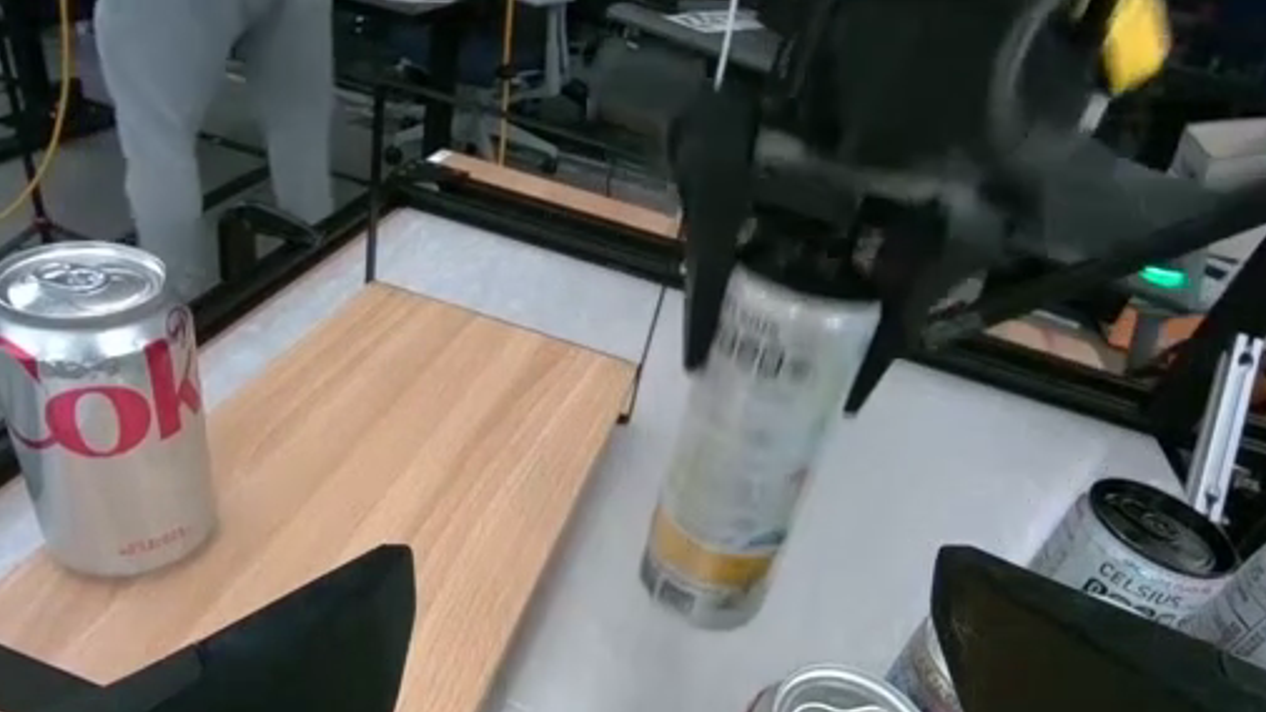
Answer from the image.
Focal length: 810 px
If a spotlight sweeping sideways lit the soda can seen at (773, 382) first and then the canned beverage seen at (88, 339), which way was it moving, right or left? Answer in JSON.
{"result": "left"}
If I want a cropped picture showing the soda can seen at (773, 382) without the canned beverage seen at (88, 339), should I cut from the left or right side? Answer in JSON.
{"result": "left"}
